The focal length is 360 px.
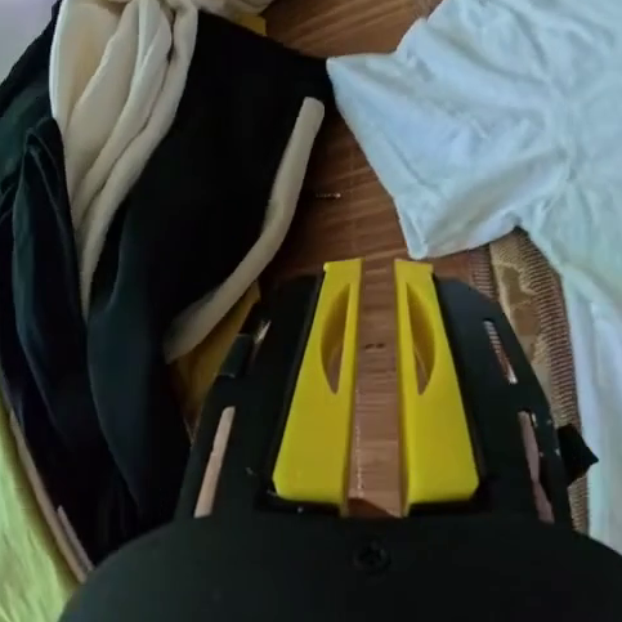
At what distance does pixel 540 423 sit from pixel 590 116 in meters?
0.243

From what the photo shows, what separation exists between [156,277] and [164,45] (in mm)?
180

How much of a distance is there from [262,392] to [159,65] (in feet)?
0.875

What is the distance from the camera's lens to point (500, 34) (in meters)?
0.217

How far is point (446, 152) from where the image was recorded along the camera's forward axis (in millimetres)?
233

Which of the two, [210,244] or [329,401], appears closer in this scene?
[329,401]

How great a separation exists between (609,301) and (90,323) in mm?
338

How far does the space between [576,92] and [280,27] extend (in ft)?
1.173

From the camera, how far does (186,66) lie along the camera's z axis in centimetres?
24.2

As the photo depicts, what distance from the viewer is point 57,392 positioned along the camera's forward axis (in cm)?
24.1

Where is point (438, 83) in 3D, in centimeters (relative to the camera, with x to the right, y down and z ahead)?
(9.6, -18.0, 24.0)

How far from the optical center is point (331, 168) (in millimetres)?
285

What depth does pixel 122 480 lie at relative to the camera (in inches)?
9.93

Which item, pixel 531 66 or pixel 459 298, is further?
pixel 531 66

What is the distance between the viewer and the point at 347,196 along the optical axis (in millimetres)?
273

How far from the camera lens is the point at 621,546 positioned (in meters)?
0.132

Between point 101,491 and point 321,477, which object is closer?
point 321,477

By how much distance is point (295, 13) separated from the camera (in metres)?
0.363

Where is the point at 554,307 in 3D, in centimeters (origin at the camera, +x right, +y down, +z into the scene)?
(14.4, 0.0, 18.6)

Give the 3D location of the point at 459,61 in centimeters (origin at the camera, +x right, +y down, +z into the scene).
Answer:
(11.5, -20.3, 23.5)

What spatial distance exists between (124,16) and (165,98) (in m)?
0.112

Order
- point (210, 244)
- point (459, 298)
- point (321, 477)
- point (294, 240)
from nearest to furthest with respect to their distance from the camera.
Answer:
point (321, 477) → point (459, 298) → point (210, 244) → point (294, 240)

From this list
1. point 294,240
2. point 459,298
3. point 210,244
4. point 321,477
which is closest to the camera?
point 321,477
